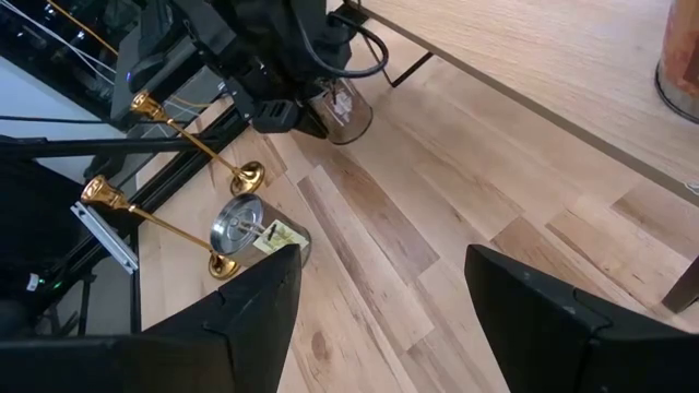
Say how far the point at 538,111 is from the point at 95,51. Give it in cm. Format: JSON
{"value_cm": 397.4}
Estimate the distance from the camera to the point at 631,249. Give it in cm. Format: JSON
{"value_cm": 27.4}
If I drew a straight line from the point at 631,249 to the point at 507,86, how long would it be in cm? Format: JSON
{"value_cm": 17.1}
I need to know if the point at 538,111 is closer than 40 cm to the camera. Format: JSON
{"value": true}
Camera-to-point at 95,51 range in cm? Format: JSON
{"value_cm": 310.4}
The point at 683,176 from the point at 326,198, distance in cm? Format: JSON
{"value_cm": 36.6}
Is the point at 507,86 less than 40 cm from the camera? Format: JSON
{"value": true}
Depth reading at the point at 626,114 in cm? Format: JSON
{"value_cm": 17.7}
